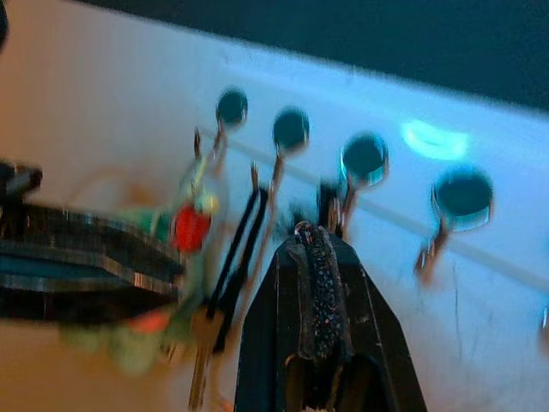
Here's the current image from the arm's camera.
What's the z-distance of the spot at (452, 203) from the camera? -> 0.131 meters
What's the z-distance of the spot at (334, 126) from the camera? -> 0.160 meters
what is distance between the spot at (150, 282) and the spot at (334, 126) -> 0.103 meters
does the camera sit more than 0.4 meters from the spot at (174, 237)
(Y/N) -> N
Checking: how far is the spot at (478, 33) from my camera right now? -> 0.131 meters
